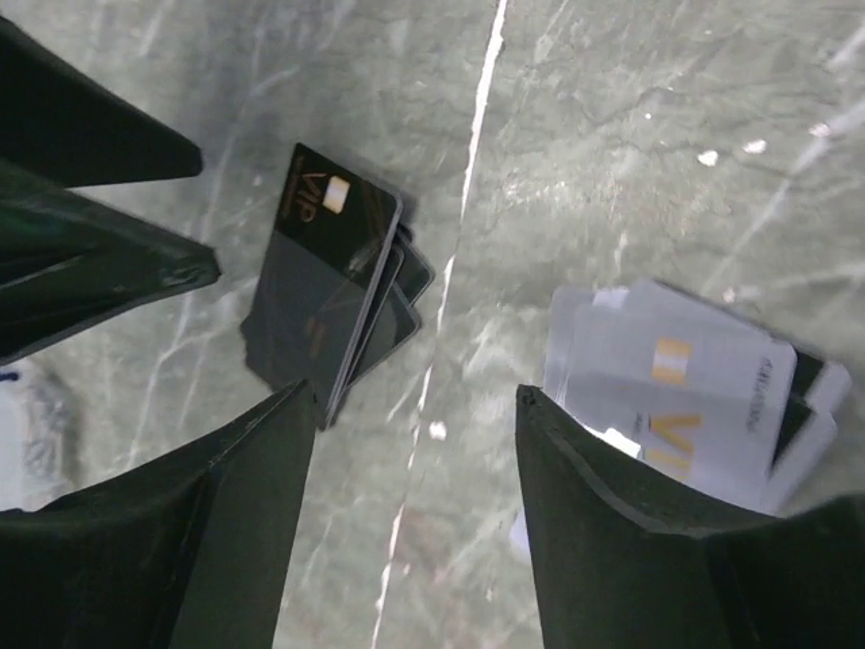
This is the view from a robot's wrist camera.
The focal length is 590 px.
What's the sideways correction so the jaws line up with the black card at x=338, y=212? left: 2.9 cm
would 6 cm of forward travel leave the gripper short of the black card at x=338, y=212 yes
